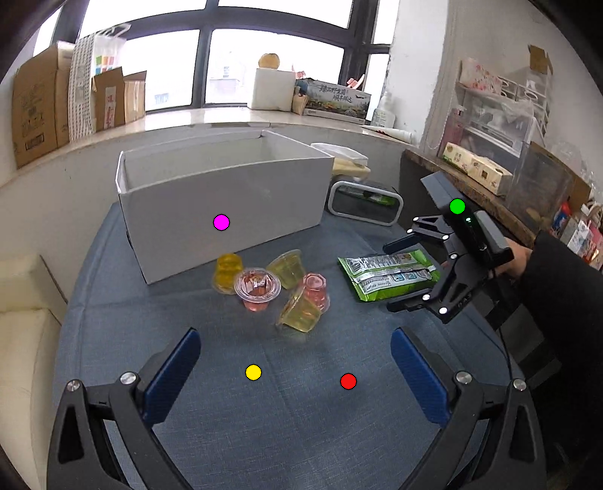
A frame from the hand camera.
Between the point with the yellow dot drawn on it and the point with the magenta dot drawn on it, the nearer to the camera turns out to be the point with the yellow dot drawn on it.
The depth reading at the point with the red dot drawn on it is 192mm.
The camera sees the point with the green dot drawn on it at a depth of 166mm.
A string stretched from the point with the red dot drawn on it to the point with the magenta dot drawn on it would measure 220mm.
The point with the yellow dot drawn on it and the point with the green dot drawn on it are 235mm apart.
